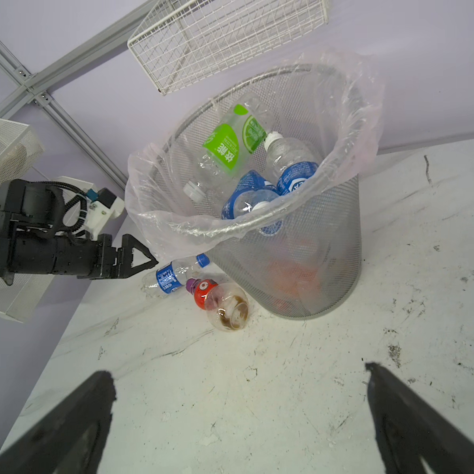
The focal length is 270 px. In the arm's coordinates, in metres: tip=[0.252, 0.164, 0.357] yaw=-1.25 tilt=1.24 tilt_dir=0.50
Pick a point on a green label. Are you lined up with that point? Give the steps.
Green label: pixel (221, 142)
Going straight down, the gripper lands at: (359, 453)
Error right in the picture: about -0.057 m
Error up in the picture: about 0.302 m
Picture right, in the arm's axes = (cos(yaw), sin(yaw)) = (cos(-1.25), sin(-1.25)) = (0.315, -0.949)
Picture up, in the arm's axes = (-sin(yaw), cos(yaw)) = (0.949, 0.315)
Move = error right * picture right + error up * picture up = -0.057 * (0.315, -0.949) + 0.302 * (0.949, 0.315) = (0.269, 0.149) m
New position = tip + move = (0.252, 0.164) + (0.269, 0.149) = (0.521, 0.313) m
Length of the move = sqrt(0.269^2 + 0.149^2) = 0.308 m
Lined up (within 0.02 m)? 0.308 >= 0.02, so no
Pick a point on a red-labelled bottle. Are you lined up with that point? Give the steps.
Red-labelled bottle: pixel (223, 300)
Going straight down, the gripper lands at: (359, 453)
Error right in the picture: about -0.177 m
Error up in the picture: about 0.219 m
Picture right, in the arm's axes = (cos(yaw), sin(yaw)) = (cos(-1.25), sin(-1.25)) = (0.315, -0.949)
Picture up, in the arm's axes = (-sin(yaw), cos(yaw)) = (0.949, 0.315)
Move = error right * picture right + error up * picture up = -0.177 * (0.315, -0.949) + 0.219 * (0.949, 0.315) = (0.152, 0.237) m
New position = tip + move = (0.252, 0.164) + (0.152, 0.237) = (0.404, 0.401) m
Length of the move = sqrt(0.152^2 + 0.237^2) = 0.282 m
Lined up (within 0.02 m)? 0.282 >= 0.02, so no
